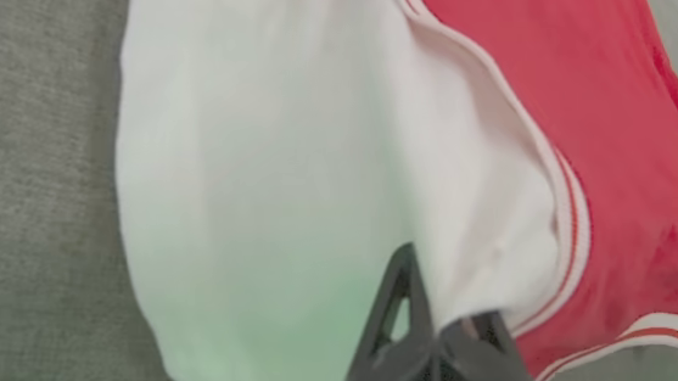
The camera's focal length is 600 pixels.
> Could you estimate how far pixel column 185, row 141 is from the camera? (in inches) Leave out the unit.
5.7
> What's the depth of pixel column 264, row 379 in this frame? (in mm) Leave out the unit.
136
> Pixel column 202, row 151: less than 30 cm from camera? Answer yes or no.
yes
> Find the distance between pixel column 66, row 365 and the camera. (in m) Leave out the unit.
0.142
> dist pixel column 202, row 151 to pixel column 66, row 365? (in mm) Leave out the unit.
55
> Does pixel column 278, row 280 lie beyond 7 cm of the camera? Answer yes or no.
yes
